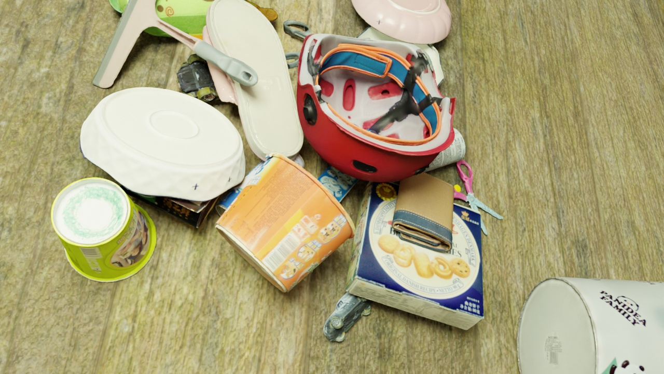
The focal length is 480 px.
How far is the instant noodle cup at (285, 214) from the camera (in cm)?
58.6
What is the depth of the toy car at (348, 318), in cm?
64.4
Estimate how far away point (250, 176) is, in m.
0.647
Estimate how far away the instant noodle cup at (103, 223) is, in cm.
57.0
